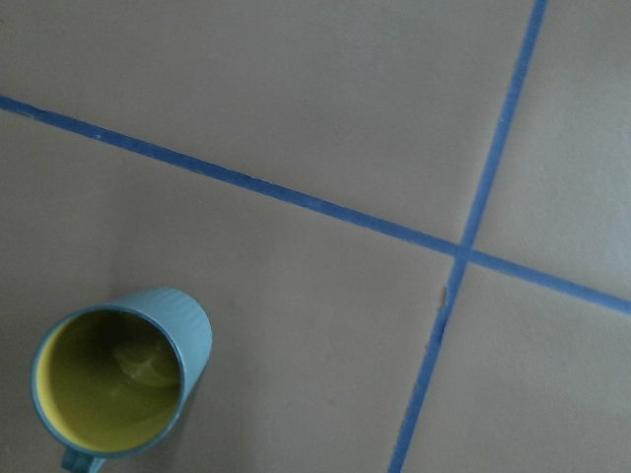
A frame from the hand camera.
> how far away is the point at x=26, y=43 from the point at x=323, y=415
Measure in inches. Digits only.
13.9
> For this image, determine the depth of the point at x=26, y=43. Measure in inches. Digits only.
13.1
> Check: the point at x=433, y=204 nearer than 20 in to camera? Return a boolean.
True
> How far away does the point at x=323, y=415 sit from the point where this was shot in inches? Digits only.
13.5
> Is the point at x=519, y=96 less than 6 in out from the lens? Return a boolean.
False
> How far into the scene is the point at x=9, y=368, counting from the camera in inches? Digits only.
13.1
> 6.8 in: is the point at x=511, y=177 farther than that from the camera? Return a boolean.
True
